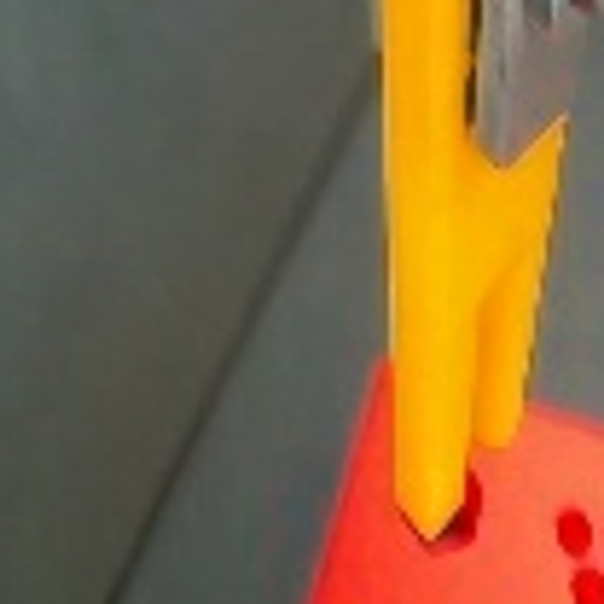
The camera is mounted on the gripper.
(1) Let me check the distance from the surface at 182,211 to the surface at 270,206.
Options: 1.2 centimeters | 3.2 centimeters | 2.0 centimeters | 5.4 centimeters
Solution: 5.4 centimeters
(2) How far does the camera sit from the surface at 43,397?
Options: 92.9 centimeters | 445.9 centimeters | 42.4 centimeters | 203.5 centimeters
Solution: 42.4 centimeters
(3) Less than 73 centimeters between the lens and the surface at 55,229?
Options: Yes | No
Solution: Yes
